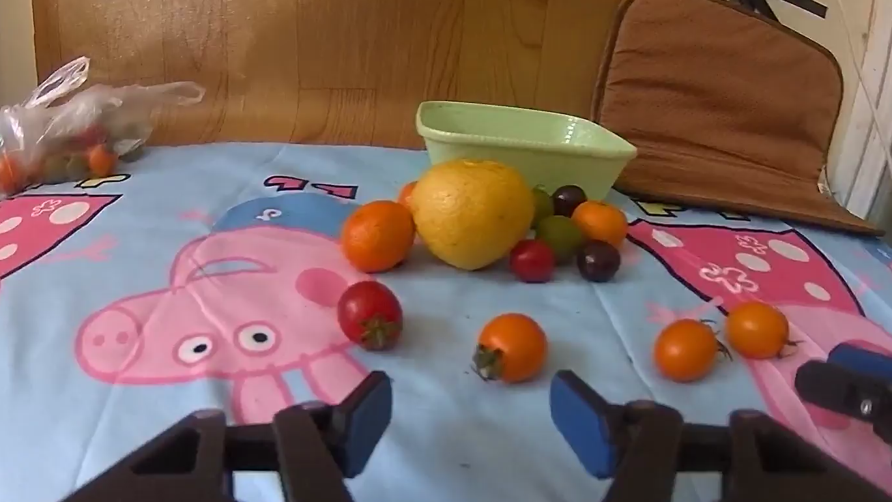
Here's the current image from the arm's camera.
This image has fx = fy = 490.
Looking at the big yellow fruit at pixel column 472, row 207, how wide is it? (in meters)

0.063 m

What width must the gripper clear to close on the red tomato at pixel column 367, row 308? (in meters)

0.028 m

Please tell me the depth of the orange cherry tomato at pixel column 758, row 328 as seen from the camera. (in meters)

0.221 m

